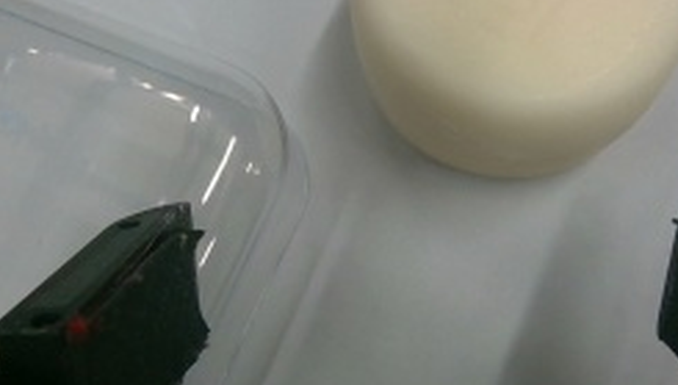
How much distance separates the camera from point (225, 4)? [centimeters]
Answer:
About 15.7 cm.
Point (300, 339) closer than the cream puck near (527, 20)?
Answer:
No.
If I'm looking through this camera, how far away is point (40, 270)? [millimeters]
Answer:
About 144 mm.
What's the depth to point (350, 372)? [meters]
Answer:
About 0.127 m.
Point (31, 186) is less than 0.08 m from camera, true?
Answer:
No.
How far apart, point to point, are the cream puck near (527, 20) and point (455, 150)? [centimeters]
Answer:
About 2.7 cm.
